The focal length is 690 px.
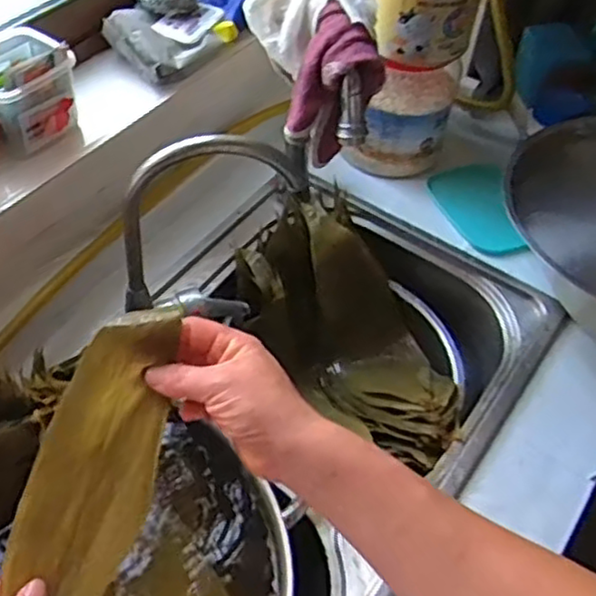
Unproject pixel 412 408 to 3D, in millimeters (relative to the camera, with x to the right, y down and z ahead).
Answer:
(114, 111, 772)

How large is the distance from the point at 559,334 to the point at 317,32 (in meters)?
0.434

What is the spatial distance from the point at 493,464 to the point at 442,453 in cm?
4.6

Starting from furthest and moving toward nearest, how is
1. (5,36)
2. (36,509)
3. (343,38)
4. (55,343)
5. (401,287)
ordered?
(401,287) → (55,343) → (5,36) → (343,38) → (36,509)

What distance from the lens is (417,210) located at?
3.052 feet

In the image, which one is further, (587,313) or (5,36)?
(587,313)

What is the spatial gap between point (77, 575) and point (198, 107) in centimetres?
61.6

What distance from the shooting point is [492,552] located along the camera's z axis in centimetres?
40.0

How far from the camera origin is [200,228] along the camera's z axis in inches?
35.64

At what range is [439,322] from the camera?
0.890 m

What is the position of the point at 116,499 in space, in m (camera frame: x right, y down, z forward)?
(-0.129, 0.139, 0.492)

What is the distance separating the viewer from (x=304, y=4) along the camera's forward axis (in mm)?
616

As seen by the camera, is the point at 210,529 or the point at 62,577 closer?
the point at 62,577

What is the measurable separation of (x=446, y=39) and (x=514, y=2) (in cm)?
28.3

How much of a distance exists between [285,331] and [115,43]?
1.338 ft

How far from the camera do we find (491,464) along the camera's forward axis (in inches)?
28.52

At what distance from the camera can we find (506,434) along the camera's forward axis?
0.749m

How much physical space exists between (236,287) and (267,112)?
243mm

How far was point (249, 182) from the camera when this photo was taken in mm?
944

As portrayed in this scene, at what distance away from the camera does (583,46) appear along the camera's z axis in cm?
93.7

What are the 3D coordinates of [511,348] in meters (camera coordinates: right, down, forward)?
(0.225, 0.050, 0.806)

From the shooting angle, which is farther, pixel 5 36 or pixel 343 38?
pixel 5 36

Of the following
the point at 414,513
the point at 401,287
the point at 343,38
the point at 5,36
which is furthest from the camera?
the point at 401,287
